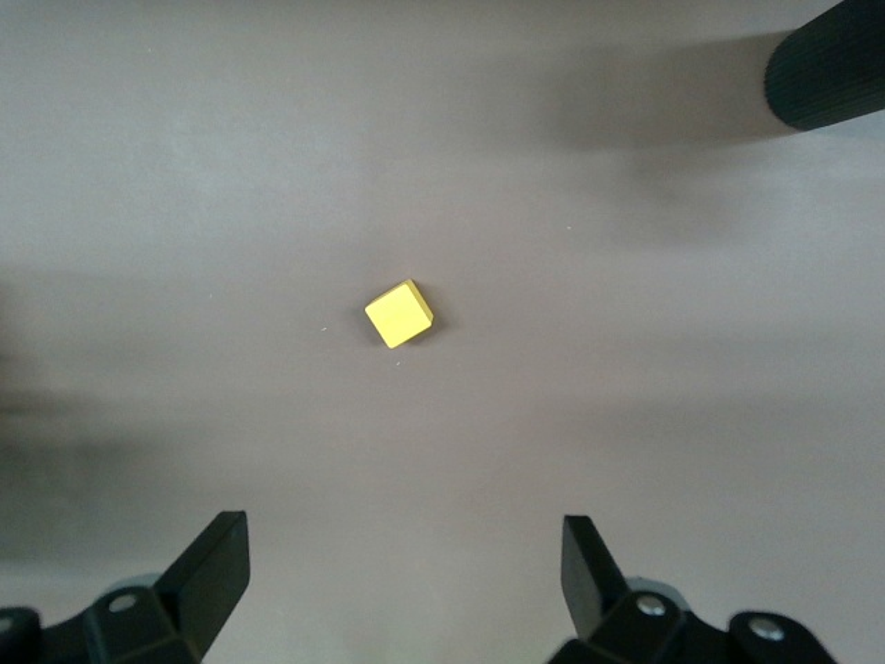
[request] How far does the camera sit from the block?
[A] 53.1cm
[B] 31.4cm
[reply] [A]
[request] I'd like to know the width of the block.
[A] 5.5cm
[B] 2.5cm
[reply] [A]
